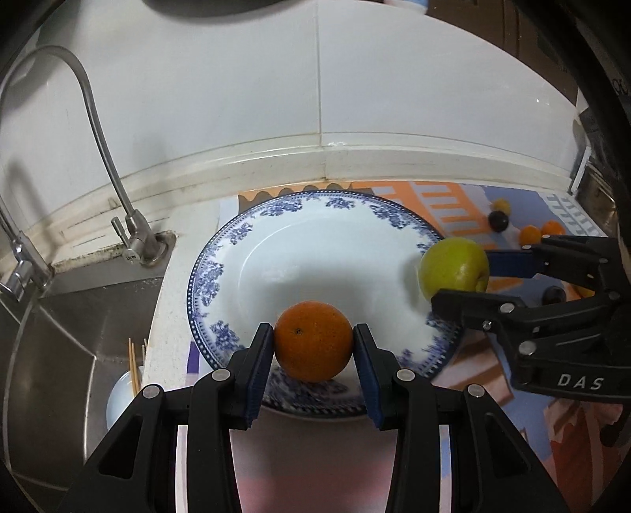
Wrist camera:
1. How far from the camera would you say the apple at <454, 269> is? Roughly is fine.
12 cm.
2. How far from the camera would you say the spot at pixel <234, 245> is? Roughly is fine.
21 cm.
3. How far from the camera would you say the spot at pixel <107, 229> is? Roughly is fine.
27 cm.
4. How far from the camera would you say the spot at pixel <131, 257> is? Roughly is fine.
20 cm.
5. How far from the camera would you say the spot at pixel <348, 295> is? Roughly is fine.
18 cm.
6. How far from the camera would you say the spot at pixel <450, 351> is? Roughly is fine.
13 cm.
